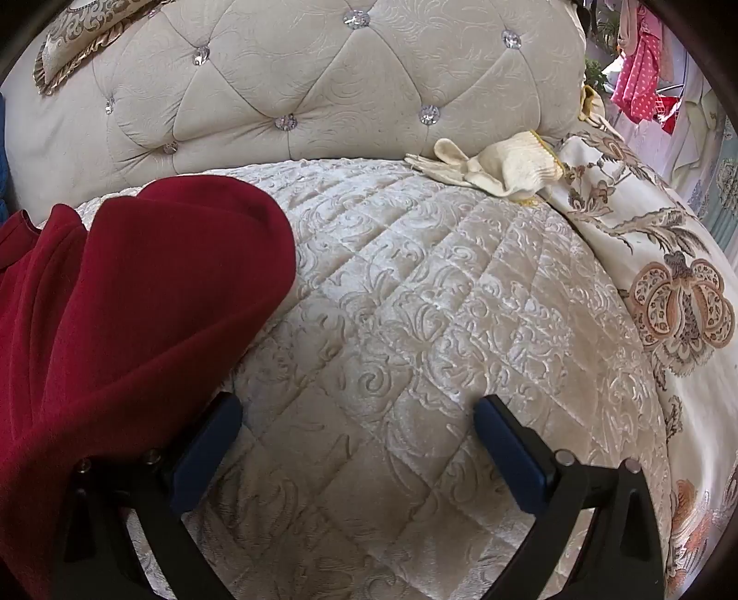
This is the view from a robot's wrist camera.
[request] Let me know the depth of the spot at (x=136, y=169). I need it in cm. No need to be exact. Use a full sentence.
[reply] The spot at (x=136, y=169) has a depth from the camera of 24 cm.
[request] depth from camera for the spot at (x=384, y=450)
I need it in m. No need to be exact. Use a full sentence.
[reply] The depth of the spot at (x=384, y=450) is 0.09 m.
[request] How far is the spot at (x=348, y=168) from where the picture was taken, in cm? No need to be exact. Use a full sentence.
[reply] The spot at (x=348, y=168) lies at roughly 24 cm from the camera.
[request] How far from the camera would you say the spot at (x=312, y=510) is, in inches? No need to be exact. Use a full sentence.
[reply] The distance from the camera to the spot at (x=312, y=510) is 3 in.
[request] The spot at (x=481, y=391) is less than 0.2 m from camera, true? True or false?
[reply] True.
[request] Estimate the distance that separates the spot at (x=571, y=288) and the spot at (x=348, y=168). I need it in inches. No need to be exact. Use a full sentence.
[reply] The spot at (x=571, y=288) and the spot at (x=348, y=168) are 8 in apart.
